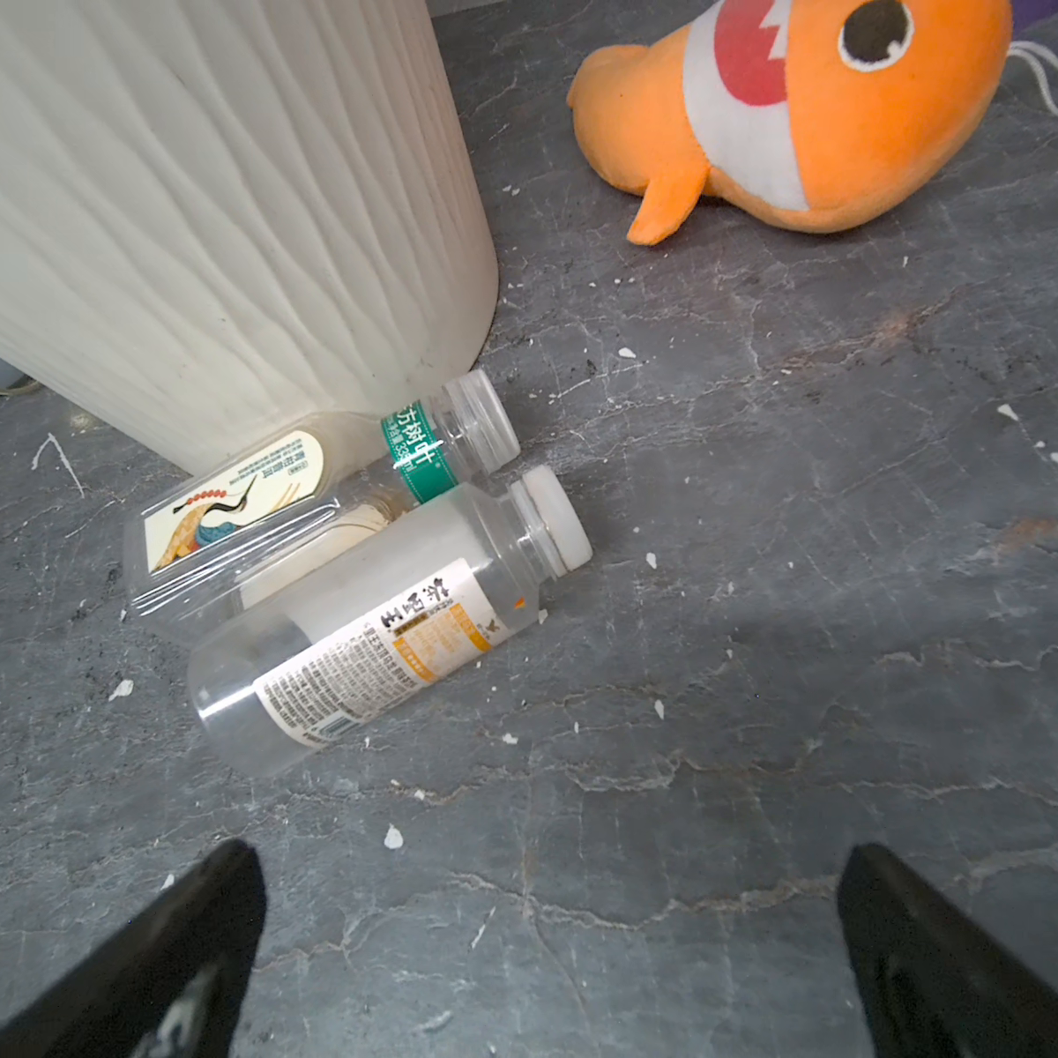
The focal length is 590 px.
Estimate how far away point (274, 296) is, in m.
0.211
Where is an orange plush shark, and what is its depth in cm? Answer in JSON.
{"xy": [794, 108], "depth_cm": 23.0}
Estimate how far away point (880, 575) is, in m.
0.224
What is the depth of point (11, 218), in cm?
16.2
